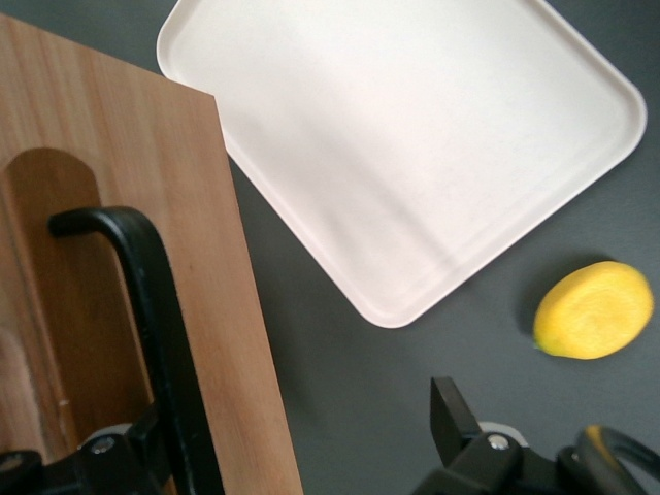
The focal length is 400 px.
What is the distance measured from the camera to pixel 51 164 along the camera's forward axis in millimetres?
128

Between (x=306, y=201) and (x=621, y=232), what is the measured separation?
0.259m

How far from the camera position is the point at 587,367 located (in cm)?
31.9

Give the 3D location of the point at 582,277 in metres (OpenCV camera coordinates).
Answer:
(0.182, 0.022, 0.290)

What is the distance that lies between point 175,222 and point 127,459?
0.105 metres

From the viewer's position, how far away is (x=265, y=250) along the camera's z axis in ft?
1.333

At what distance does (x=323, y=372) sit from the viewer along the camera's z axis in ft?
1.327

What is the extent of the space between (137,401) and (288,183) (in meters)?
0.271

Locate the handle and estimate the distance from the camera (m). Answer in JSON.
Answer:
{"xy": [155, 298], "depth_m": 0.107}

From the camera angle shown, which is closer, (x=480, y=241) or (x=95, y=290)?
(x=95, y=290)

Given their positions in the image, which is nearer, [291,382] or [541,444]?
[541,444]

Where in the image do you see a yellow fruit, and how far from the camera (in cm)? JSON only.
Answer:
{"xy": [594, 309], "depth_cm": 28.3}

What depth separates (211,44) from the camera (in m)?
0.390

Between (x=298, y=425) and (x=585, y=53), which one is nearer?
(x=585, y=53)

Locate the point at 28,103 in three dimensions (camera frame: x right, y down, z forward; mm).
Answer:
(-98, -46, 126)

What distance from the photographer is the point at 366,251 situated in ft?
1.202

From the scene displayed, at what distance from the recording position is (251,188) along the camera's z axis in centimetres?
40.1

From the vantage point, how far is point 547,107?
0.301 meters

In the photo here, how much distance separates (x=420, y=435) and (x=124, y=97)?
364mm
